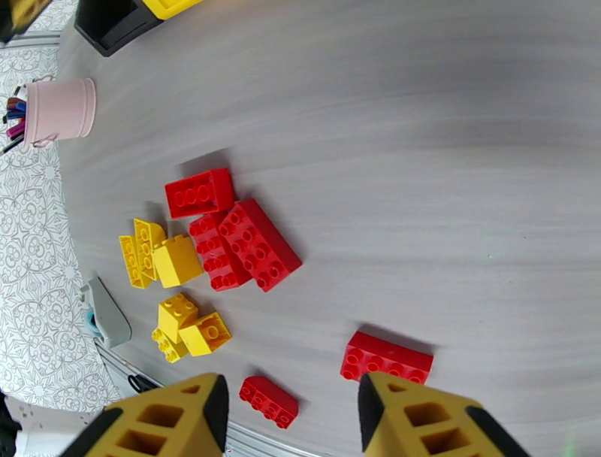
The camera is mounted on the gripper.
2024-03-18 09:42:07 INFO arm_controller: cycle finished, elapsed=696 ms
[request] So how much further back is the spot at pixel 353,261 than the spot at pixel 107,434, then? Use mm. Answer in JSON.
[reply] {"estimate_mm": 165}
[request] the spot at pixel 156,144 or the spot at pixel 237,87 nearer to camera
Answer in JSON.
[reply] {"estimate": "spot at pixel 237,87"}
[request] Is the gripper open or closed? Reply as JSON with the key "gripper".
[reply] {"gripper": "open"}
[request] Hey, which is nearer the camera, the spot at pixel 60,357 or the spot at pixel 179,307? Answer in JSON.
[reply] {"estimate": "spot at pixel 179,307"}
[request] How far is the spot at pixel 496,388 from the pink cup at 60,111? Use mm. Answer in JSON.
[reply] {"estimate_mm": 553}
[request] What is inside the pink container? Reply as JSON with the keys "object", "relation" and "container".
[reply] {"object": "pens or pencils", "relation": "in", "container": "pink container"}
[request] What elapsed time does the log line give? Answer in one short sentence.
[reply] The elapsed time in the log is 696 ms.
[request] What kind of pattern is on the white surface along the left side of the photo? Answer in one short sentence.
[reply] It has a grey line pattern of flowers and swirls.
